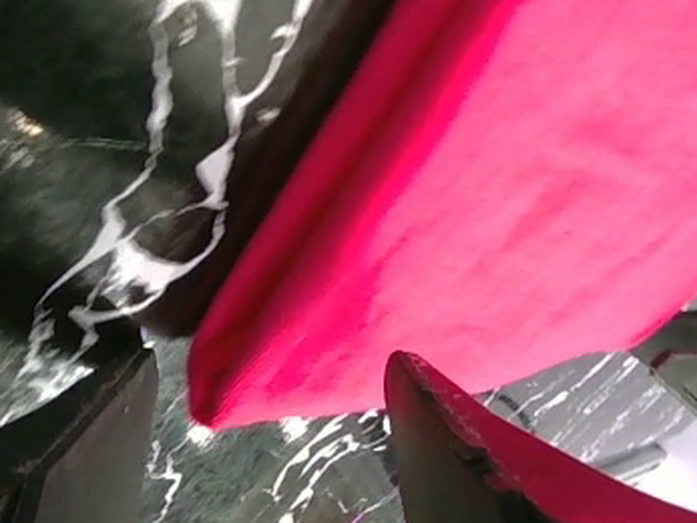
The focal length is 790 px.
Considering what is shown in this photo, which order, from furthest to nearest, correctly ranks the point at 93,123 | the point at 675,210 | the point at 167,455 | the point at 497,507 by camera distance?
the point at 675,210 > the point at 167,455 > the point at 93,123 > the point at 497,507

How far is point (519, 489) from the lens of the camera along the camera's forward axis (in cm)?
8.3

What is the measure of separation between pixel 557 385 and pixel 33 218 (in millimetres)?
286

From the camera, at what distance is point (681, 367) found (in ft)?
1.088

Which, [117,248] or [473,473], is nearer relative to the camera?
[473,473]

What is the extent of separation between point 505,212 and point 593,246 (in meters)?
0.047

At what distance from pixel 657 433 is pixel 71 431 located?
0.636 m

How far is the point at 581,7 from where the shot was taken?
0.437 ft

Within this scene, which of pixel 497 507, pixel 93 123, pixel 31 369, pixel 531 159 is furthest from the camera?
pixel 531 159

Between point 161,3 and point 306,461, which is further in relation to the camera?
point 306,461

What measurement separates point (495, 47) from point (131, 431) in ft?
0.295

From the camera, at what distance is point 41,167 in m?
0.103

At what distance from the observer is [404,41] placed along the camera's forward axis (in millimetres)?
122

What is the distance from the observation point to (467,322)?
0.187m

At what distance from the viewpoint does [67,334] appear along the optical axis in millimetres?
129

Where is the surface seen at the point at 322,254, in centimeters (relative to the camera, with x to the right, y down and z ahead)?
(-0.5, -0.1, 13.3)

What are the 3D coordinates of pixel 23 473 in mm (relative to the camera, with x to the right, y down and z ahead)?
(-35, 23, 81)

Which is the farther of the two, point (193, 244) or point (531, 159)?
point (531, 159)

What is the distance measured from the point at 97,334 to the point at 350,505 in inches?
7.23

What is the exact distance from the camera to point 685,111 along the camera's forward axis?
0.187m

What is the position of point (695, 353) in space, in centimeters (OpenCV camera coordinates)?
(13.9, 3.7, 32.8)

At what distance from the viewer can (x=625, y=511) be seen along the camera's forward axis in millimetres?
77

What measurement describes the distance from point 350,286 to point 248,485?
0.342 feet
